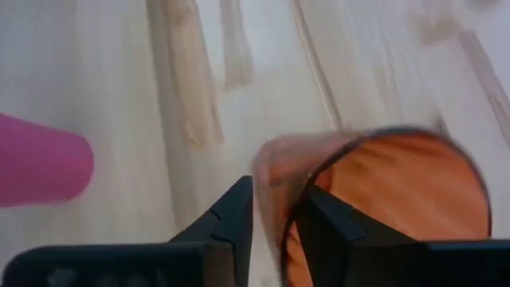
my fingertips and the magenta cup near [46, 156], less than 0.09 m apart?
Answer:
No.
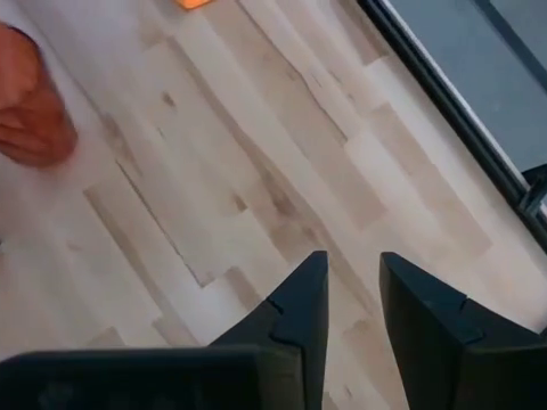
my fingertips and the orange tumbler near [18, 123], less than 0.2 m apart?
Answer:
No.
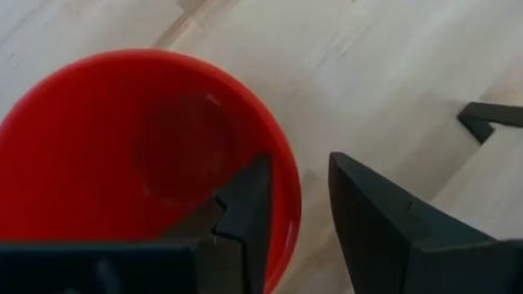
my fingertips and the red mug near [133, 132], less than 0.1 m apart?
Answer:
Yes.
